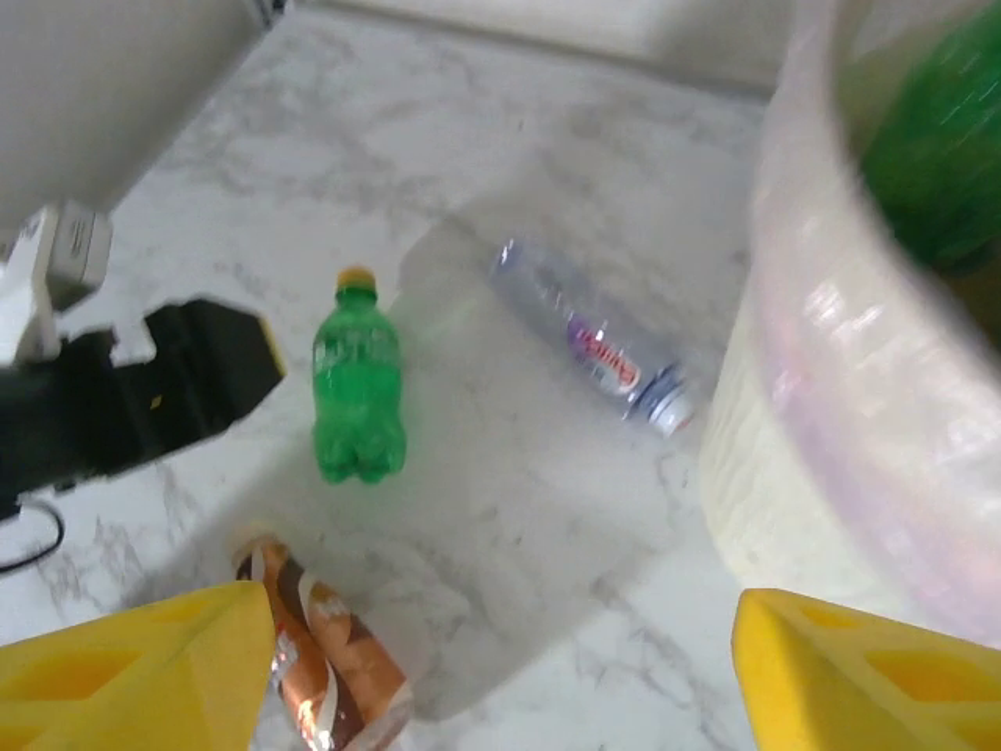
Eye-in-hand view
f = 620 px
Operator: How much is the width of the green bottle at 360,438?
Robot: 60 mm
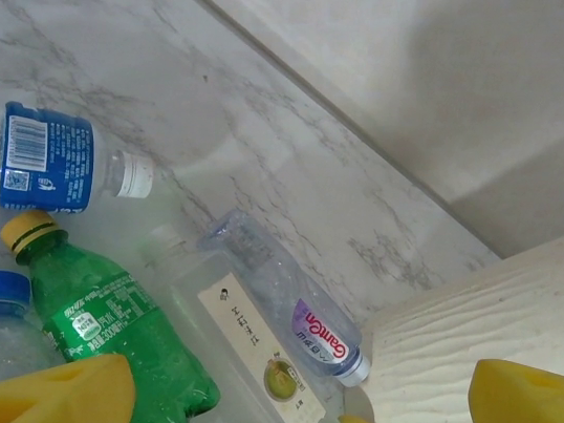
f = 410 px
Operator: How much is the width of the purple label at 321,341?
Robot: 26 mm
